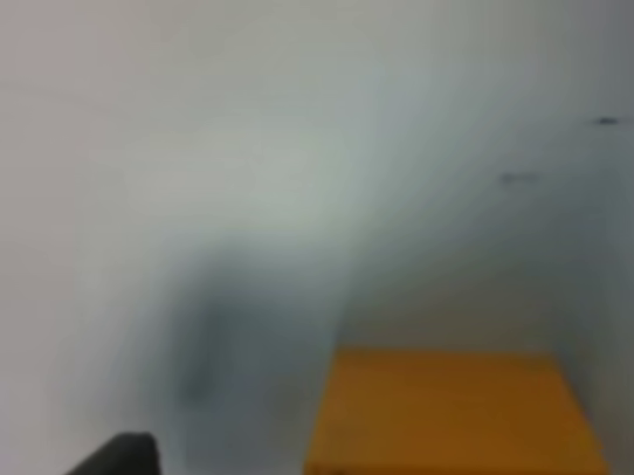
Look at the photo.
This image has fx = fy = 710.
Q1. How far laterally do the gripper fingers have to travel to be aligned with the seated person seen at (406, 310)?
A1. I can't answer that: there isn't a seated person in the photo.

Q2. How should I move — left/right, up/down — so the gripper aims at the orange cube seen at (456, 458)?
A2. 0.8 cm right / 1.4 cm up.

